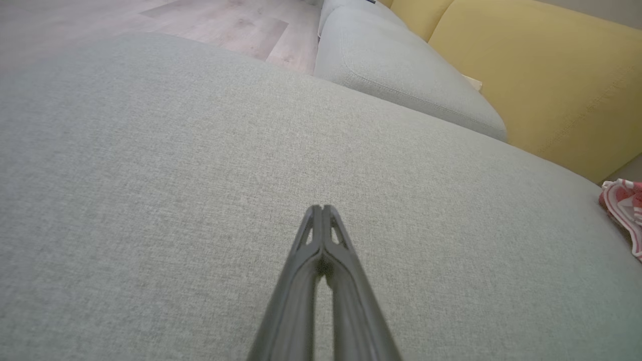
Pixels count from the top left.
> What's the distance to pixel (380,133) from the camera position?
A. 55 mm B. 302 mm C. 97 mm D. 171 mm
B. 302 mm
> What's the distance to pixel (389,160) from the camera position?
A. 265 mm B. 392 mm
A. 265 mm
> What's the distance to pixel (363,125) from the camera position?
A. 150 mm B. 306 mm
B. 306 mm
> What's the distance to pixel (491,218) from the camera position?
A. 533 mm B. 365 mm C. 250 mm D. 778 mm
C. 250 mm
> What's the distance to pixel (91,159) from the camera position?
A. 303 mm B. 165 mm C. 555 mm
B. 165 mm
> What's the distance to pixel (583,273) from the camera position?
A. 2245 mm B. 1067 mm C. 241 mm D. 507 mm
C. 241 mm
